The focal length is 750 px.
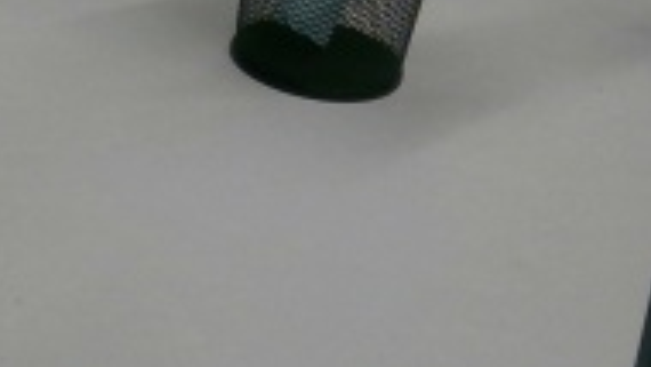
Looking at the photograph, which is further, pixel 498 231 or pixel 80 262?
pixel 498 231

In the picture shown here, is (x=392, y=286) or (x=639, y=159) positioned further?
(x=639, y=159)

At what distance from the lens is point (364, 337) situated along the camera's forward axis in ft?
0.720

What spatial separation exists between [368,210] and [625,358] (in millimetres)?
94

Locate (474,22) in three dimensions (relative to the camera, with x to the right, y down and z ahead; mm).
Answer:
(86, -95, 467)

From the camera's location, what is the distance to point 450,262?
260mm

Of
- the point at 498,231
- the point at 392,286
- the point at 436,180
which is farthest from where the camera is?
the point at 436,180

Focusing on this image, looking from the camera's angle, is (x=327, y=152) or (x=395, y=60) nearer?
(x=327, y=152)

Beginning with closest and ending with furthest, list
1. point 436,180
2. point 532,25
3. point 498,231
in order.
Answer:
point 498,231 → point 436,180 → point 532,25

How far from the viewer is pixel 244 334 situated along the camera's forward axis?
20.9 centimetres

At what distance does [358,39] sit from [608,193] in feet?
0.394

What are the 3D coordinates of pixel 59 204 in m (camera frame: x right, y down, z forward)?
(-0.088, 0.007, 0.236)

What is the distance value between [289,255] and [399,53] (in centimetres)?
14.0

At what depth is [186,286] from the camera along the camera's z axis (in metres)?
0.219

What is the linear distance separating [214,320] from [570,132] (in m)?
0.221

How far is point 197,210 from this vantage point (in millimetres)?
251

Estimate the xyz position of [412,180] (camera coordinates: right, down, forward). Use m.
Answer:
(0.033, -0.001, 0.301)

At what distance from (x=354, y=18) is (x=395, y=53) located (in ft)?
0.103

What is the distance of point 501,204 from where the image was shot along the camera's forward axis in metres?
0.299

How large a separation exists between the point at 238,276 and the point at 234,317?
0.73 inches

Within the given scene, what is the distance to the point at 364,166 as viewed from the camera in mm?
301

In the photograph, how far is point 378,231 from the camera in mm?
266

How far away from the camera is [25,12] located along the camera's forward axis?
1.154 feet
